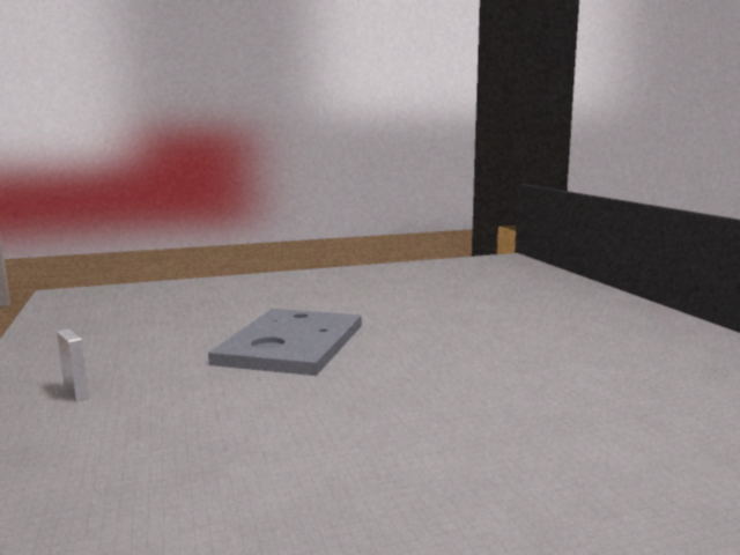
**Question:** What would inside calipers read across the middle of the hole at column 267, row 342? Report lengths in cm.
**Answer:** 5

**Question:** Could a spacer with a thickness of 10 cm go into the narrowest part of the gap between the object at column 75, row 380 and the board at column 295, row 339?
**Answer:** Yep.

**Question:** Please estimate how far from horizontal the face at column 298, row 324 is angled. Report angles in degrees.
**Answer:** 2

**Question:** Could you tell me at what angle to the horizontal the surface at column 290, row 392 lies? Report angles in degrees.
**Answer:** 0

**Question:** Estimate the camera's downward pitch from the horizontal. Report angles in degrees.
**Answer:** 14

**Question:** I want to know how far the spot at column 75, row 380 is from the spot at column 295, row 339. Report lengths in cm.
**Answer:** 29

